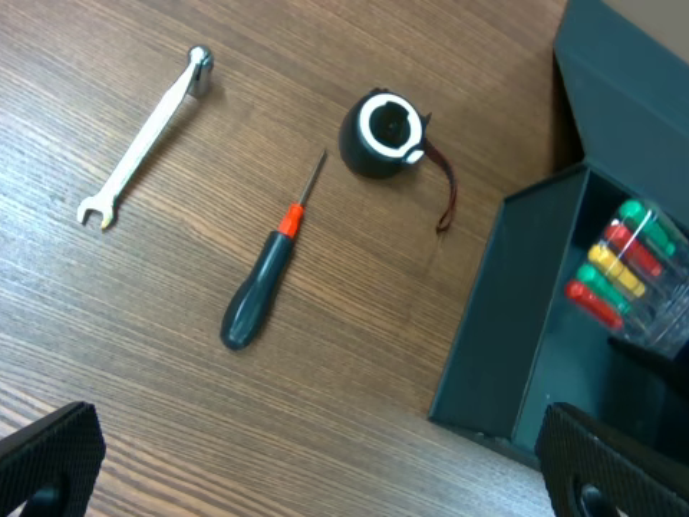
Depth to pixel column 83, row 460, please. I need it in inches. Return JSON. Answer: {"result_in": 3.4}
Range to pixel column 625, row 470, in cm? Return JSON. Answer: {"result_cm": 7.2}
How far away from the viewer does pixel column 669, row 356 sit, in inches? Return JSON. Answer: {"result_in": 11.1}
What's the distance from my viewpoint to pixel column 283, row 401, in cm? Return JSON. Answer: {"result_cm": 28.9}
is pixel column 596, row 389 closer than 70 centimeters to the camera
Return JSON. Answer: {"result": true}
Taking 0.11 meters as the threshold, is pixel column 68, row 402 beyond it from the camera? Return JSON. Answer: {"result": true}
